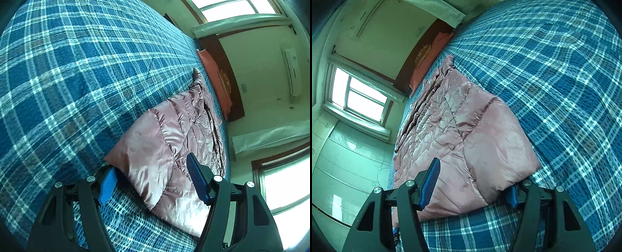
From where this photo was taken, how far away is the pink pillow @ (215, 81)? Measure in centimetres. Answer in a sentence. The camera is 129.8 cm from the pink pillow @ (215, 81).
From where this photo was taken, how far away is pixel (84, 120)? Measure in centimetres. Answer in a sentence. The camera is 9.3 cm from pixel (84, 120).
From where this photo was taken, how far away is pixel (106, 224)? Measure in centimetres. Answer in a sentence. The camera is 7.9 cm from pixel (106, 224).
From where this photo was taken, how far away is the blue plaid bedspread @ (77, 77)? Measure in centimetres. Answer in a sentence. The camera is 9.1 cm from the blue plaid bedspread @ (77, 77).
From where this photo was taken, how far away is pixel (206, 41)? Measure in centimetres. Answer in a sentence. The camera is 141.0 cm from pixel (206, 41).
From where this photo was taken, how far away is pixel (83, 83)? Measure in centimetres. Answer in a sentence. The camera is 9.6 cm from pixel (83, 83).
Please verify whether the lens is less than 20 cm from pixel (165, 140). yes
